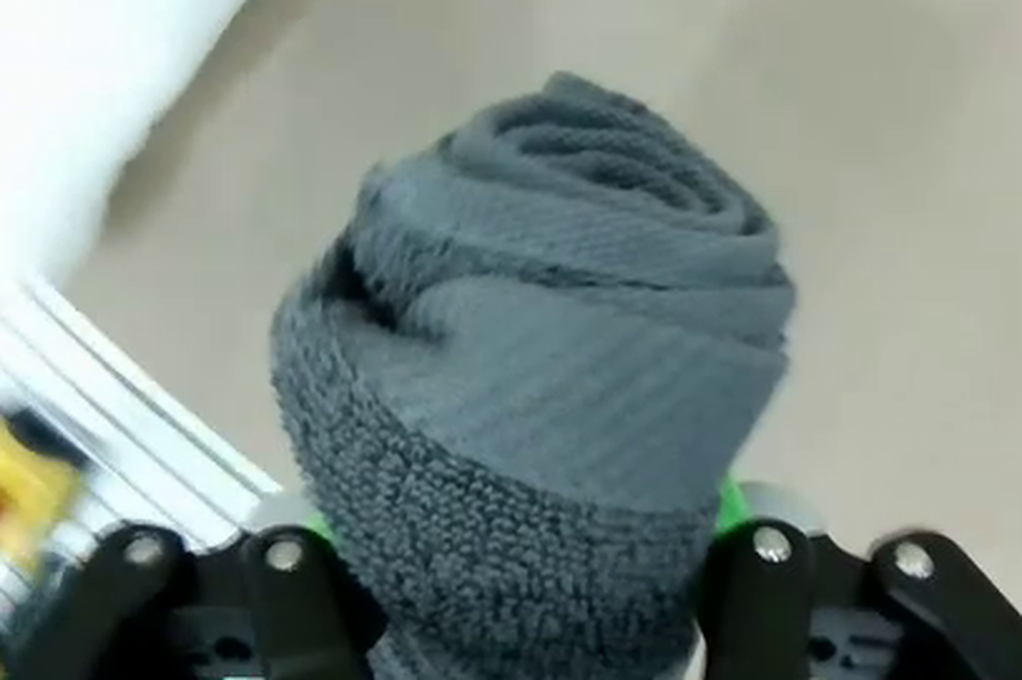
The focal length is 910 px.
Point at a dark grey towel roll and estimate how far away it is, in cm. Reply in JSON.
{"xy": [533, 355], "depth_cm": 10.1}
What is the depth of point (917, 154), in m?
0.29
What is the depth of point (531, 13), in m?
0.29
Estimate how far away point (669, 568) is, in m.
0.10
